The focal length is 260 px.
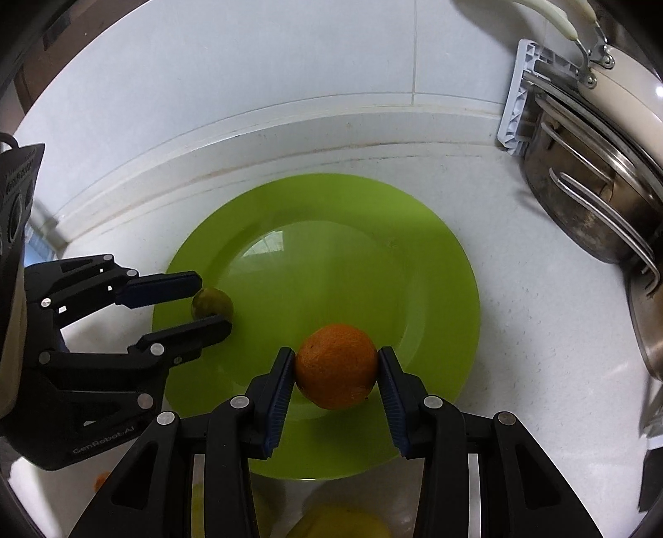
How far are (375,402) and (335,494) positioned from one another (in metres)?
0.060

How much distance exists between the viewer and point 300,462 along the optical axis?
0.328 feet

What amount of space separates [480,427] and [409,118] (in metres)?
0.293

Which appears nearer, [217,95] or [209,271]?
[209,271]

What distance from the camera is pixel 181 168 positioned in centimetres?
25.5

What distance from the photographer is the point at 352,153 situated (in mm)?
267

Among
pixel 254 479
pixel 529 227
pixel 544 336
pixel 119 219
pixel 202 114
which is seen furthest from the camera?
pixel 119 219

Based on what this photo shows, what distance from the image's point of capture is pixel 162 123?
212 millimetres

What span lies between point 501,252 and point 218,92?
31.2 centimetres

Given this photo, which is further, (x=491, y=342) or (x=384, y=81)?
(x=384, y=81)

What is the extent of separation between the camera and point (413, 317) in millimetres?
146

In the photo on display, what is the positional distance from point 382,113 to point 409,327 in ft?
0.750

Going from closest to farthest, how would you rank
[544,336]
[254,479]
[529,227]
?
1. [254,479]
2. [544,336]
3. [529,227]

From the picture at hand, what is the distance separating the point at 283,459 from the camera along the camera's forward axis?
101mm

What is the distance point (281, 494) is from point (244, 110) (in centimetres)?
33.4

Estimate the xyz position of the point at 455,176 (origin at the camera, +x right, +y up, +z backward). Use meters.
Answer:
(0.129, 0.099, -0.234)

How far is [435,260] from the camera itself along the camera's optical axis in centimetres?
15.9

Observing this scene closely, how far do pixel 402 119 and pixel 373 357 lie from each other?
0.851 ft

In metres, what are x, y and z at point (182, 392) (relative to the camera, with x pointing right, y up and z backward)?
(-0.091, -0.073, -0.123)

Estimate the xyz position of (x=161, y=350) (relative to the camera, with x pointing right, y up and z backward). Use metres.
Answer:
(-0.077, -0.036, -0.093)

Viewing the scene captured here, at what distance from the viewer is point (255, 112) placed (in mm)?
234

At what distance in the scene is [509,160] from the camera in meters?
0.253

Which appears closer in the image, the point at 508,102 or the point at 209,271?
the point at 209,271
